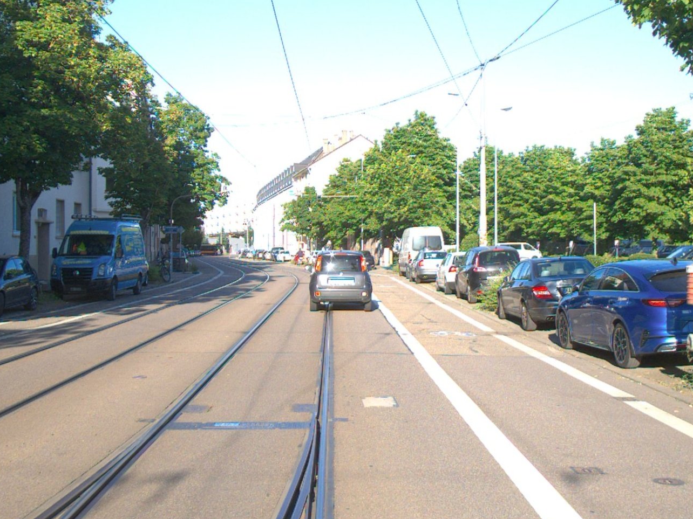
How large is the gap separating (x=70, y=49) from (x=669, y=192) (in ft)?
177

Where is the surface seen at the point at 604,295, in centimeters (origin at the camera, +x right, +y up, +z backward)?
(385, -51, -1299)

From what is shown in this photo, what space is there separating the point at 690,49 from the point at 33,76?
65.2 feet

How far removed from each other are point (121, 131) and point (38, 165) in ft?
8.93

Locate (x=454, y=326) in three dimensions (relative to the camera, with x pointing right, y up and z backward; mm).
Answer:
(2331, -1386, -18818)

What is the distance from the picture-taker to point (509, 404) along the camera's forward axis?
30.1 ft

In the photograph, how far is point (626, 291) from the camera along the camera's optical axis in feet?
40.4

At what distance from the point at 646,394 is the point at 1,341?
11.4 m

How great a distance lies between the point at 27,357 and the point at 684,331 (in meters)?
9.56

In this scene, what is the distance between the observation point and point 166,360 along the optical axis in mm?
12634

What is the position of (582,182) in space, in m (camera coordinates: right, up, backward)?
(21.28, 6.56, -78.18)

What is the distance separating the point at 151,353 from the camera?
13.5 metres

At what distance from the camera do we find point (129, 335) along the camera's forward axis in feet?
54.1

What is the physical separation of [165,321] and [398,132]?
50.2m

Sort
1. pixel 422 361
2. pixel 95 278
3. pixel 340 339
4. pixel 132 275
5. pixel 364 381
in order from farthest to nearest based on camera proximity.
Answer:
pixel 132 275, pixel 95 278, pixel 340 339, pixel 422 361, pixel 364 381

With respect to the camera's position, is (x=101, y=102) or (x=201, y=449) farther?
(x=101, y=102)

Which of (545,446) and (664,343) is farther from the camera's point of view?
(664,343)

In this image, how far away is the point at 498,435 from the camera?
762cm

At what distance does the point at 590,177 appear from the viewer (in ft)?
255

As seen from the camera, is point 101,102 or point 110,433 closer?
point 110,433

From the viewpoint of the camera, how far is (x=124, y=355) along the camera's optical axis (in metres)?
13.3

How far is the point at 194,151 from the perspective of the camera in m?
74.7

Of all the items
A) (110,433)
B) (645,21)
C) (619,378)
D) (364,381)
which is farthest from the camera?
(619,378)
